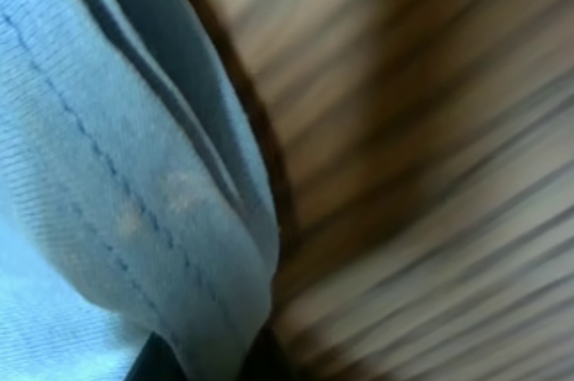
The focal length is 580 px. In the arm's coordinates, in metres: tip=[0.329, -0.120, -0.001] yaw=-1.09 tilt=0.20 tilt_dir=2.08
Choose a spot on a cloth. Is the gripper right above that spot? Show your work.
Cloth: pixel (13, 218)
Spot straight below the gripper: (220, 313)
Offset right in the image: about -0.032 m
Offset up in the image: about 0.020 m
Image right, in the arm's axes = (cos(yaw), sin(yaw)) = (cos(-1.09), sin(-1.09)) = (0.462, -0.887)
Image up, in the arm's axes = (-sin(yaw), cos(yaw)) = (0.887, 0.462)
Move = offset right * image right + offset up * image up = -0.032 * (0.462, -0.887) + 0.020 * (0.887, 0.462) = (0.003, 0.038) m
Target = tip + move = (0.329, -0.120) + (0.003, 0.038) = (0.332, -0.082) m
Length of the move = sqrt(0.003^2 + 0.038^2) = 0.038 m
Lined up (within 0.02 m)? 0.038 >= 0.02, so no
